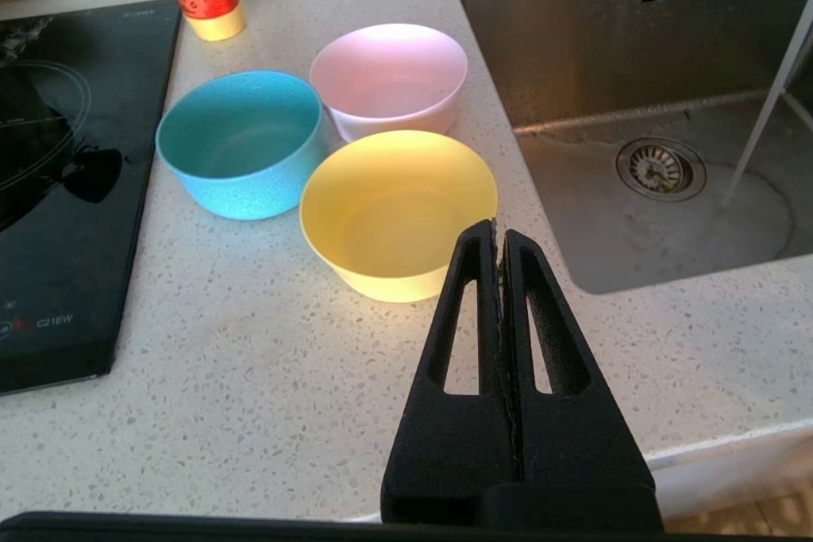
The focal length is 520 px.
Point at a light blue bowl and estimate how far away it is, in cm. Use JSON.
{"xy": [241, 140], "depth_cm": 40.8}
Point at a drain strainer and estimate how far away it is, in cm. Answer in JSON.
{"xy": [661, 171], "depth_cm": 66.0}
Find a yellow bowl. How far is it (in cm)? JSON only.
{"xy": [400, 190], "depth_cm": 36.4}
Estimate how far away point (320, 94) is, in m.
0.41
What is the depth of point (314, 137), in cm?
34.4
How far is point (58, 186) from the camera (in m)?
0.39
